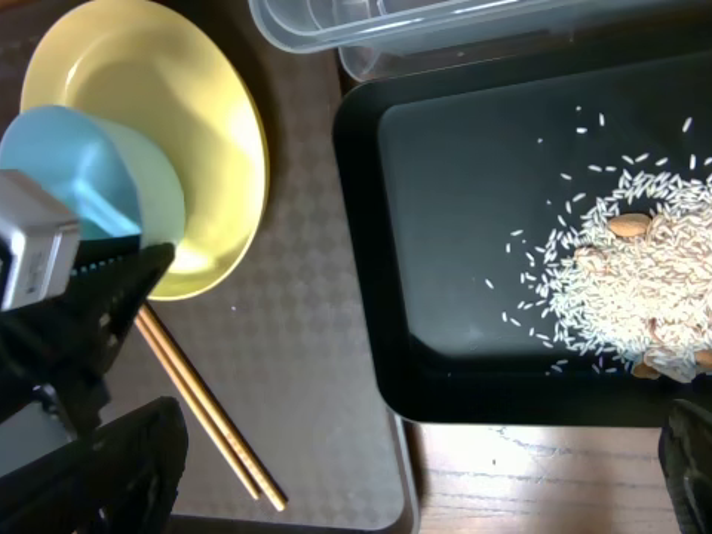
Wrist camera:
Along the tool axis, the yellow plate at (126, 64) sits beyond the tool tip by 25.7 cm.
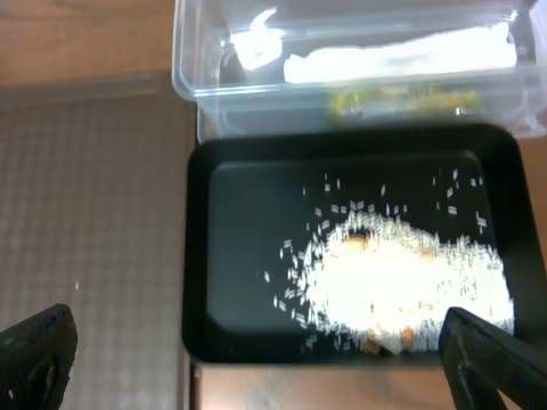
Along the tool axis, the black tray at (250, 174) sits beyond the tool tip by 26.1 cm.
